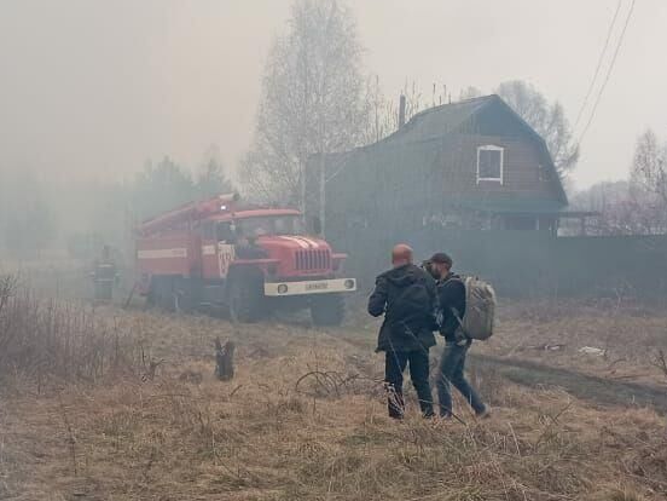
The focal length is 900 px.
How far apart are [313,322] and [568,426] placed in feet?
35.9

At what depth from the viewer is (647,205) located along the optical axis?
101 feet

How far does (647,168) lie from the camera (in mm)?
25690

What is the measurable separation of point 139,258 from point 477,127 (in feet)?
41.3

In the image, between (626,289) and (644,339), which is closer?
(644,339)

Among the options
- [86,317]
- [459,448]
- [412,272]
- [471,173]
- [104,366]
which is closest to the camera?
[459,448]

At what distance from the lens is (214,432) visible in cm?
643

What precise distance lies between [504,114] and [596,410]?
903 inches

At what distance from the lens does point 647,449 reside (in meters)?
6.11

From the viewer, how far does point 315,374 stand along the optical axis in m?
8.83

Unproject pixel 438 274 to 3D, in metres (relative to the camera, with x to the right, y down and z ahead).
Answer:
(0.84, 0.20, 7.48)

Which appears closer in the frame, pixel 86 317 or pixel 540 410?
pixel 540 410

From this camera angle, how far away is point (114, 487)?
5.30 meters

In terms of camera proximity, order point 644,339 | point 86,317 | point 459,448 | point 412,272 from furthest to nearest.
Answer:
point 644,339
point 86,317
point 412,272
point 459,448

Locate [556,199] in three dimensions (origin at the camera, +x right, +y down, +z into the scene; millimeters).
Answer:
(7409, -1665, 31312)

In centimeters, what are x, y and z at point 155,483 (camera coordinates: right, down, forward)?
(-109, 143, 535)

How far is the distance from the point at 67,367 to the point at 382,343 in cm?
356

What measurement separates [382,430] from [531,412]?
6.41ft

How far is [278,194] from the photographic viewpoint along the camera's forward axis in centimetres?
2833

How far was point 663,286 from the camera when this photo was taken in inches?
812

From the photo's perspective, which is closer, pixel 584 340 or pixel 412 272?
pixel 412 272

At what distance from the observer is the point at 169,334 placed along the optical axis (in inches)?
567

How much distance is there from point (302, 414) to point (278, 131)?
2050cm
